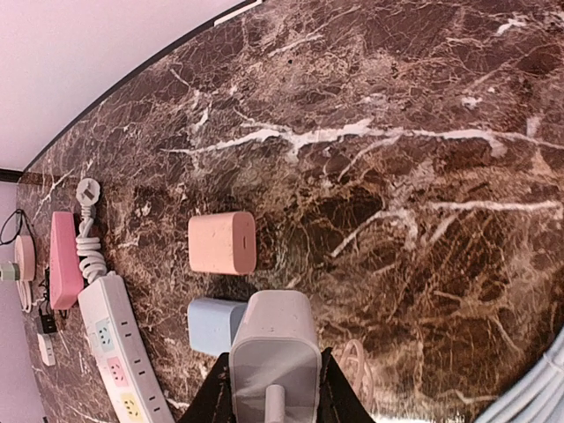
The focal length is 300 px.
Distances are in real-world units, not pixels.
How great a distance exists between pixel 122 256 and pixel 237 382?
0.275 m

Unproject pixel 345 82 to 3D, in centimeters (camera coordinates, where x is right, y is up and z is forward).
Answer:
(4.9, 8.8, 18.9)

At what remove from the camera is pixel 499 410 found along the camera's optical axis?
0.115m

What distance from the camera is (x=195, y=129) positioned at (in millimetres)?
256

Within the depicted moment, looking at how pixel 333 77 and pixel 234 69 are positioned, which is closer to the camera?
pixel 333 77

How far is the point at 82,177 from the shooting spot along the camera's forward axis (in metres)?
0.370

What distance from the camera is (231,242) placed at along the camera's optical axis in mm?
194

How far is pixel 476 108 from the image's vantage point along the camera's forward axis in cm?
14.5

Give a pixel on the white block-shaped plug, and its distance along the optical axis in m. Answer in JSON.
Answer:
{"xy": [271, 328], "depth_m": 0.086}

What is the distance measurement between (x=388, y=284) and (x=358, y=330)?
0.116 feet

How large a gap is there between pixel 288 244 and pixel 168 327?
152 millimetres

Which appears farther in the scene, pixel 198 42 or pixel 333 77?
pixel 198 42

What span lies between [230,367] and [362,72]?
0.187 meters

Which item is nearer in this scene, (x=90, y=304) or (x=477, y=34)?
(x=477, y=34)

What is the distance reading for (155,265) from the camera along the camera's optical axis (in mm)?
273

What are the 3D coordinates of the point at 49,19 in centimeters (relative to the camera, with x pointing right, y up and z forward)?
(-23.9, 20.5, 21.4)

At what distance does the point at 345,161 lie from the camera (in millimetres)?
187

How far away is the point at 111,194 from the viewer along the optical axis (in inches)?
12.70
